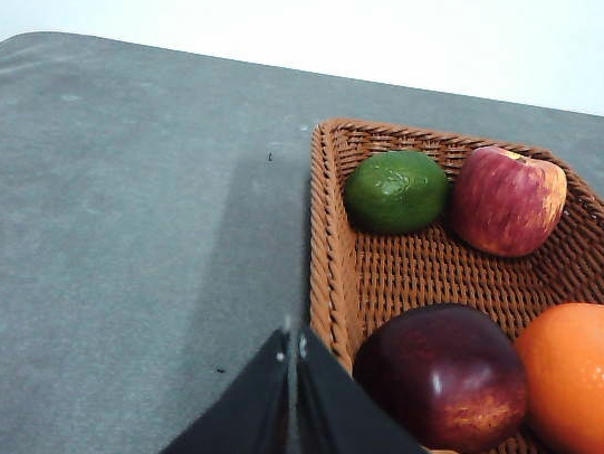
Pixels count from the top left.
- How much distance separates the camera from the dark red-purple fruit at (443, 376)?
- The distance between the lens and the dark red-purple fruit at (443, 376) is 193 mm.
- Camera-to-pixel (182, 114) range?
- Pixel (182, 114) sits 525 mm from the camera.
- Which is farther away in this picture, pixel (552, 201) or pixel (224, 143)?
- As for pixel (552, 201) and pixel (224, 143), the farther away is pixel (224, 143).
